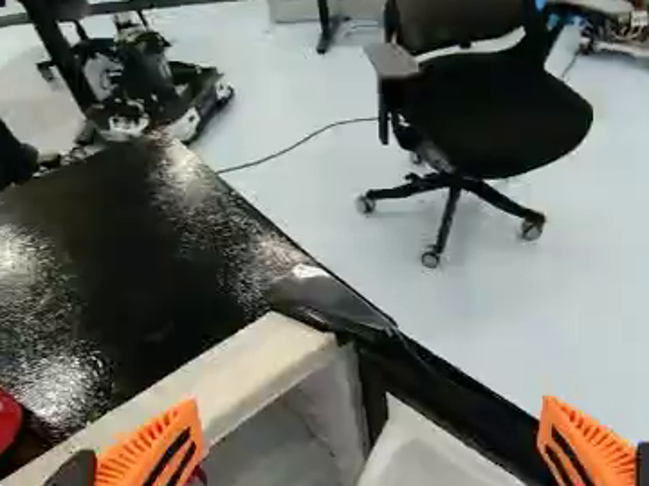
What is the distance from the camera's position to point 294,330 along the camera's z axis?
0.304 metres

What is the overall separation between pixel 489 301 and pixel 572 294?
26.2cm

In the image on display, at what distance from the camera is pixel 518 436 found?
231 mm

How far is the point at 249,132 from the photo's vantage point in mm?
2299

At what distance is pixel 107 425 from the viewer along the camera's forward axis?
26.6 centimetres

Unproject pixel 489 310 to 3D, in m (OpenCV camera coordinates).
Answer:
(0.509, 0.205, 1.268)

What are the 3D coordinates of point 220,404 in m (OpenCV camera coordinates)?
(-0.065, 0.102, 0.268)

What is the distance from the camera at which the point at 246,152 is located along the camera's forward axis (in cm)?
217.1

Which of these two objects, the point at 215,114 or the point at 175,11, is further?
the point at 175,11

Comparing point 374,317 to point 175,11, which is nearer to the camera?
point 374,317

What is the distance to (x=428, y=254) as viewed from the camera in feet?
4.666

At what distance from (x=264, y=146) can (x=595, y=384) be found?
1722 millimetres

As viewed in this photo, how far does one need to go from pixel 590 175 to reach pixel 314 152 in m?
1.187

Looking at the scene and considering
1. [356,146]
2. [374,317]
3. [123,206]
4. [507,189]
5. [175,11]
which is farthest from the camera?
[175,11]

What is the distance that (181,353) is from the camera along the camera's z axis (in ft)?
0.998

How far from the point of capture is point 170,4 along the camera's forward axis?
13.428ft

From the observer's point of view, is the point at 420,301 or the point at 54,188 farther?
the point at 420,301

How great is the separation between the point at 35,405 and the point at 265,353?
0.502 ft

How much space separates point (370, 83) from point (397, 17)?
1322mm

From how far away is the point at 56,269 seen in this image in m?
0.392

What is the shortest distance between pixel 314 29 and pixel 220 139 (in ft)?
4.878

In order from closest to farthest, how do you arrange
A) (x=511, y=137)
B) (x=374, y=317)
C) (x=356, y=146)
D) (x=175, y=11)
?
(x=374, y=317), (x=511, y=137), (x=356, y=146), (x=175, y=11)

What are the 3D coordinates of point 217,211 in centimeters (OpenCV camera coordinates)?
(-9.8, -2.7, 42.4)
